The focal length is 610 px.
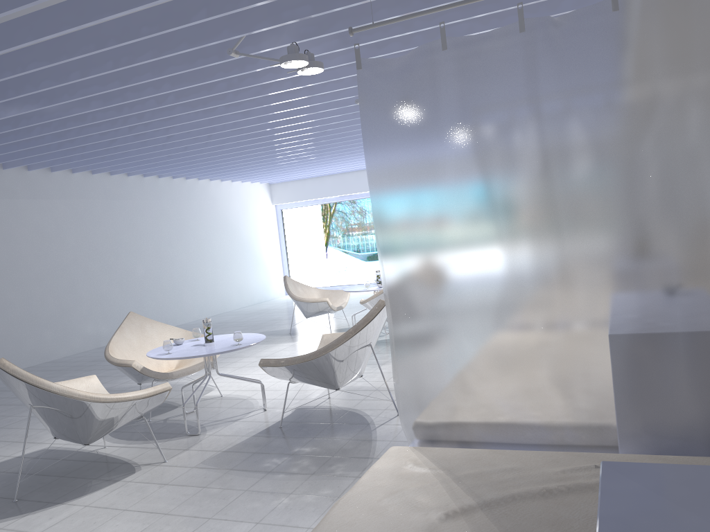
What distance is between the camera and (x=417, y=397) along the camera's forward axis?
2357 mm

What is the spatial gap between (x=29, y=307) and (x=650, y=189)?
7.67 meters

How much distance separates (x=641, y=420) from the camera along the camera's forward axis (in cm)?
206

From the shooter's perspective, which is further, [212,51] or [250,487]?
[212,51]

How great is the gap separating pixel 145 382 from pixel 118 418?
4.72ft

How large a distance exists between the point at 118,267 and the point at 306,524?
7.40m

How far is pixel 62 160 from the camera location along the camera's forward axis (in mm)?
7614

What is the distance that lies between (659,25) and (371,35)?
243 cm

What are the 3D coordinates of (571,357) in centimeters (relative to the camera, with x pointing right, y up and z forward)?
(76, -32, 217)

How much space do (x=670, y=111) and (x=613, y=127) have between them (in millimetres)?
173

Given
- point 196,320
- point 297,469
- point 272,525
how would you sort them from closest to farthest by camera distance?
1. point 272,525
2. point 297,469
3. point 196,320

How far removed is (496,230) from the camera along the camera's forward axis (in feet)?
7.26

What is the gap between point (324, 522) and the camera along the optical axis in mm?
1732

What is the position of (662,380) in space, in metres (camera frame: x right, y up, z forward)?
(1.02, -0.38, 2.05)

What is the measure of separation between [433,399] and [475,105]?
1107mm

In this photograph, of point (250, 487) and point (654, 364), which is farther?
point (250, 487)

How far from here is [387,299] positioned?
239cm

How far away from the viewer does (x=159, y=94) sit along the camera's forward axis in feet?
15.9

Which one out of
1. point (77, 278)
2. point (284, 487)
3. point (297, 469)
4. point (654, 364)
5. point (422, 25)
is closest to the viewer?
point (654, 364)

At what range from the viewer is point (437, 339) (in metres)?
2.35

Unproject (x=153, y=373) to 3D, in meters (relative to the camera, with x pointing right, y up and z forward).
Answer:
(-1.47, -0.79, 4.50)

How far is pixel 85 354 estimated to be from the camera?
816 centimetres

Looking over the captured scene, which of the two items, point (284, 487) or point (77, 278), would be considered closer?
point (284, 487)
